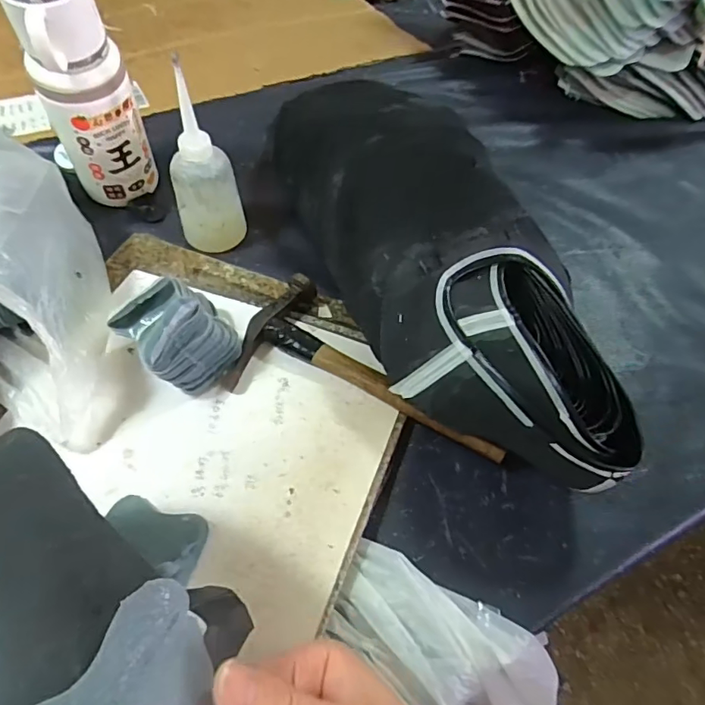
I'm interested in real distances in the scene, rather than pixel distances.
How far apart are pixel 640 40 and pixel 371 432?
60.6 cm

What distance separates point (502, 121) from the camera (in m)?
0.685

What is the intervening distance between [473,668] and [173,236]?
1.551 ft

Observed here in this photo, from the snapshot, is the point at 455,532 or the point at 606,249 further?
the point at 606,249

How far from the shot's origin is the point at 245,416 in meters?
0.414

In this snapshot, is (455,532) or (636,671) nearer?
(455,532)

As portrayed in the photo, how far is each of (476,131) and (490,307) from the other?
383mm

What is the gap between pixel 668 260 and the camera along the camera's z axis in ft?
1.889

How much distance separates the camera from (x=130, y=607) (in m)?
0.168

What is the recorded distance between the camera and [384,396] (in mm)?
419

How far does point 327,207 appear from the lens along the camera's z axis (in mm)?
479

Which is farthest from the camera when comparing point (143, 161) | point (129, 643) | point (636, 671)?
point (636, 671)

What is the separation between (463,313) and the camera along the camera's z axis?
388 mm

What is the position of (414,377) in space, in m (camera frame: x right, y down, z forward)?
(0.046, 0.018, 0.385)

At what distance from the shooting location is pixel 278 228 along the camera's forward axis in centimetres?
56.3

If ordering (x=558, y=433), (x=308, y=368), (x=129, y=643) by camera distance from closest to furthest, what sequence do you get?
(x=129, y=643)
(x=558, y=433)
(x=308, y=368)

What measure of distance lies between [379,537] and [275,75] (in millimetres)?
680

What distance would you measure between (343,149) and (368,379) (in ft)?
0.735

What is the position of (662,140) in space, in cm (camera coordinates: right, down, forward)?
(39.5, -27.0, 65.4)

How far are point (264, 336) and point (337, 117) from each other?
0.760 ft

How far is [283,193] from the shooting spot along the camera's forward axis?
578 mm

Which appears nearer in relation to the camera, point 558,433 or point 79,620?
point 79,620

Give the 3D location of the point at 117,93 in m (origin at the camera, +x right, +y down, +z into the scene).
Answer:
(-0.214, -0.236, 0.468)
